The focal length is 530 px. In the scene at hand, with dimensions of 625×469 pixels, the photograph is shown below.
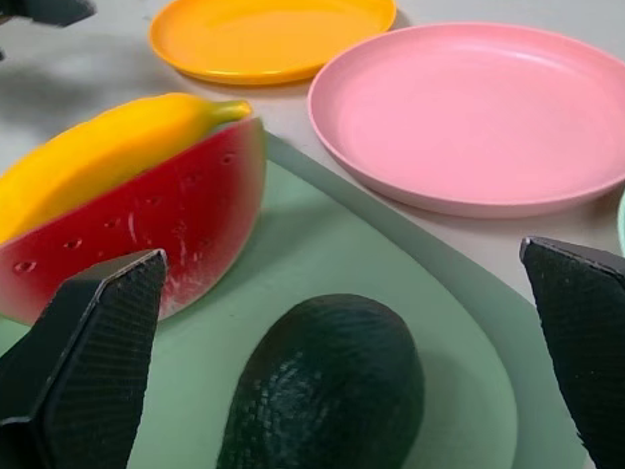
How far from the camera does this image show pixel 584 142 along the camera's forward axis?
0.907 feet

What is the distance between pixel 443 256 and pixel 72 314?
18.8cm

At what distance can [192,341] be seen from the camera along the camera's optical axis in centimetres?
21.5

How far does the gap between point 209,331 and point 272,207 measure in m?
0.078

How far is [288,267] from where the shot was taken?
24.0 centimetres

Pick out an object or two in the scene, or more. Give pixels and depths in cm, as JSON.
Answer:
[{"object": "avocado", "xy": [316, 425], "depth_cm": 14.1}]

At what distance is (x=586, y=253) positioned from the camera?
8.7cm

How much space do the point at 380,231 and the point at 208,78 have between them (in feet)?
0.645

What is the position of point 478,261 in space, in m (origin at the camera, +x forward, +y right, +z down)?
(0.230, 0.071, 0.012)

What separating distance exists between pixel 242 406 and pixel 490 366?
0.308 ft

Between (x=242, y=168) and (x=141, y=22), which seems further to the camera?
(x=141, y=22)

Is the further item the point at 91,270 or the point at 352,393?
the point at 352,393

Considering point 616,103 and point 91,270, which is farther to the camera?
point 616,103

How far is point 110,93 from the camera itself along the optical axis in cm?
38.4

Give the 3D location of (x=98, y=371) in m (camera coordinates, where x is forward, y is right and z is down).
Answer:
(0.069, -0.028, 0.018)

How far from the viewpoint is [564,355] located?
8.8cm

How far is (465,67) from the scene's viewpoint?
1.150 ft

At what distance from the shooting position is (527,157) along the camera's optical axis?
276mm
